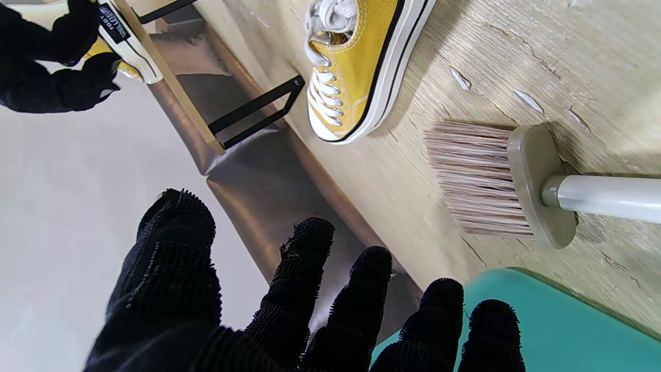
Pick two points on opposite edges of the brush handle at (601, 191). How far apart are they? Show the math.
Real span ≈ 1.7 cm
Edge pixels: (600, 214), (603, 176)
Span in the image = √((603 - 600)² + (214 - 176)²) = 38 px
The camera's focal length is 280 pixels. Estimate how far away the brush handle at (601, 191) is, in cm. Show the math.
Depth = focal length · real span / span in the image = 280 · 1.7 / 38 = 12.5 cm
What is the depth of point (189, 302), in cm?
6.2
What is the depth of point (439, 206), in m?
0.28
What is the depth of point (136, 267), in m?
0.06
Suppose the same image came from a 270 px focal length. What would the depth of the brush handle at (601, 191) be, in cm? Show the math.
Depth = focal length · real span / span in the image = 270 · 1.7 / 38 = 12.1 cm
